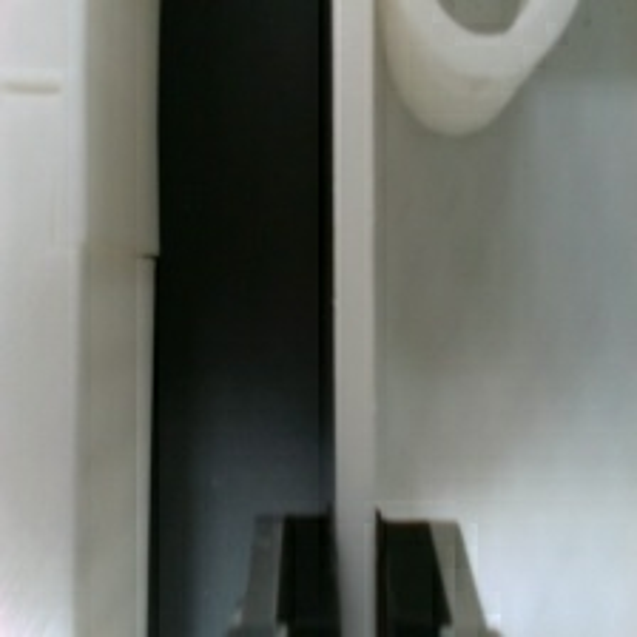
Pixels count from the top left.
[request] If you measured straight from the point at (x=496, y=564) to the point at (x=427, y=317) with a ruler, what would you get?
A) 0.05 m
B) 0.09 m
C) 0.03 m
[reply] C)
[request] distance from camera to the point at (x=132, y=177)?
A) 0.20 m
B) 0.10 m
C) 0.05 m
D) 0.02 m
[reply] B)
[request] What's the distance to the point at (x=24, y=55) from the camera position?
A) 0.12 m
B) 0.18 m
C) 0.08 m
[reply] C)
[request] Measure how far the point at (x=115, y=157) and the point at (x=24, y=55) are from each other. Roughly is fine.
[reply] 0.02 m
